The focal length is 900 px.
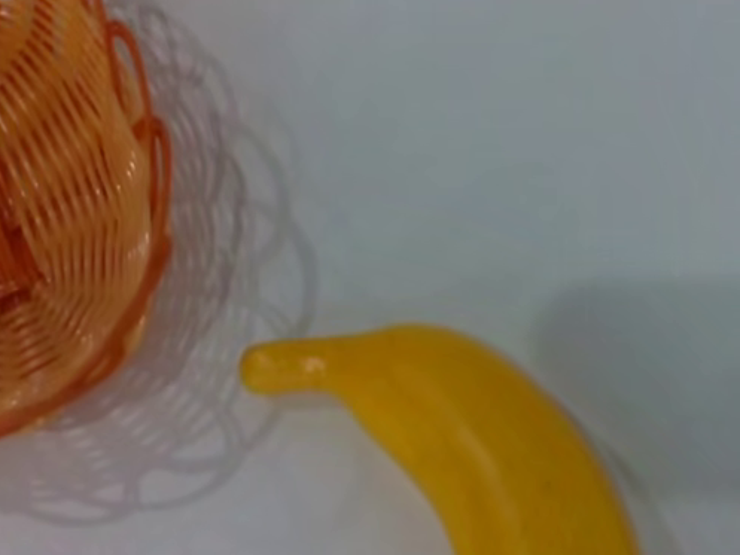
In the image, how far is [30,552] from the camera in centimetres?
22.0

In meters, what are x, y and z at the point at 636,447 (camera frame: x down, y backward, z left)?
(0.039, -0.208, -0.061)

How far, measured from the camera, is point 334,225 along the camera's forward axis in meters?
0.244

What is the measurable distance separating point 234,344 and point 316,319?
22 mm

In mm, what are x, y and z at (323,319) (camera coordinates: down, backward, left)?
(11, -233, 12)

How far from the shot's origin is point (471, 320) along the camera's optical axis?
22.6 cm

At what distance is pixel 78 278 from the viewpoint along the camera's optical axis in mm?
243

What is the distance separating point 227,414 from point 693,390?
0.112 m

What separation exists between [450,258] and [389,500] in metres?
0.064

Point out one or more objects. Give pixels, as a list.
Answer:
- banana (502, 475)

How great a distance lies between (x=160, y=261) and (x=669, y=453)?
5.22 inches

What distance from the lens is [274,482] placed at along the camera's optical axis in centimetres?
21.8

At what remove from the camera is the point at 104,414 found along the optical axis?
23.3 centimetres

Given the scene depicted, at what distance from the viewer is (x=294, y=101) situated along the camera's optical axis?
26.5 cm

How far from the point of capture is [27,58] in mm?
272
